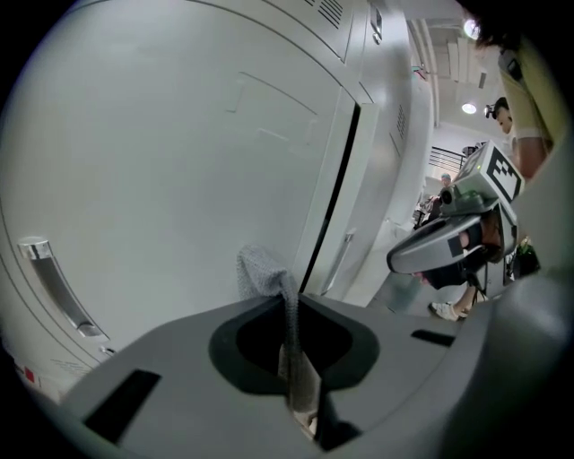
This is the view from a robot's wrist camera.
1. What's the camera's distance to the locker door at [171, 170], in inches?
Approx. 2.1 in.
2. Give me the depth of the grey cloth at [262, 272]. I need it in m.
Approx. 0.100 m.
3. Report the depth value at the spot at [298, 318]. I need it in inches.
Approx. 3.6 in.
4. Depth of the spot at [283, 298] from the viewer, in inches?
Approx. 3.5 in.
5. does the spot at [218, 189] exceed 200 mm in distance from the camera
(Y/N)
N.
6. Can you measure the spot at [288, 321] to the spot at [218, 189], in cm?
Approx. 10.4 cm.
